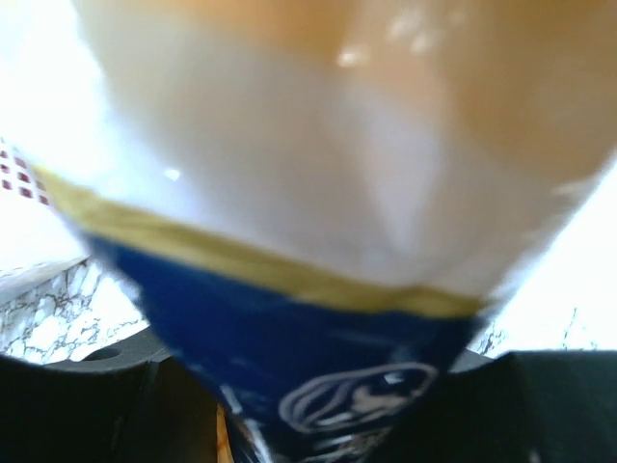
Input: Report the depth value at the surface at (20, 202).
Output: I'd say 0.210 m.
Input: how far away is the surface at (513, 316) from the surface at (20, 202)
Output: I get 0.273 m.
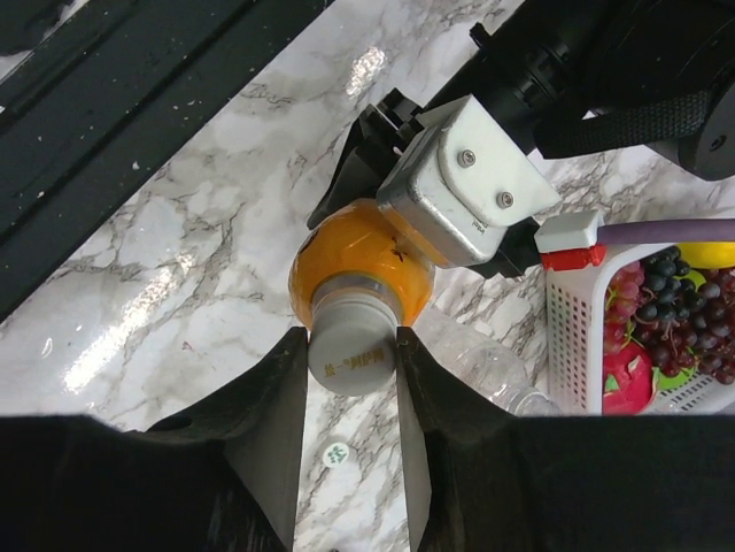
Input: Report the depth value at the surface at (161, 192).
Output: I'd say 0.336 m.
Input: how far away is the surface at (348, 291) from the surface at (400, 56)
Output: I get 0.311 m.
